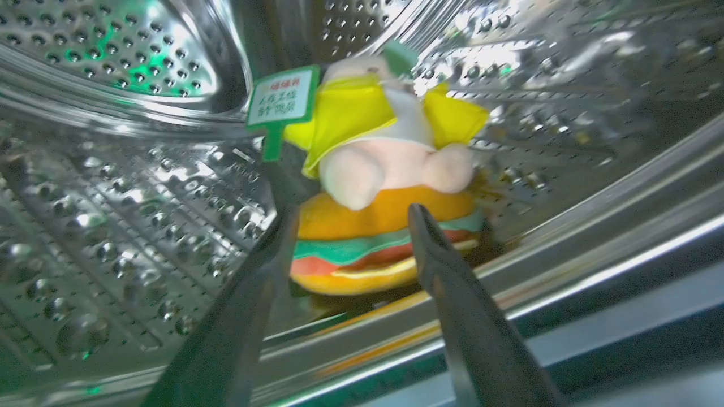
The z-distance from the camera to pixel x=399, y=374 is 10.7 centimetres.
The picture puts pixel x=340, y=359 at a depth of 11.3 centimetres.
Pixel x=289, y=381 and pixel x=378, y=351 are 3.8 centimetres apart.
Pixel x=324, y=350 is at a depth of 11.7 centimetres.
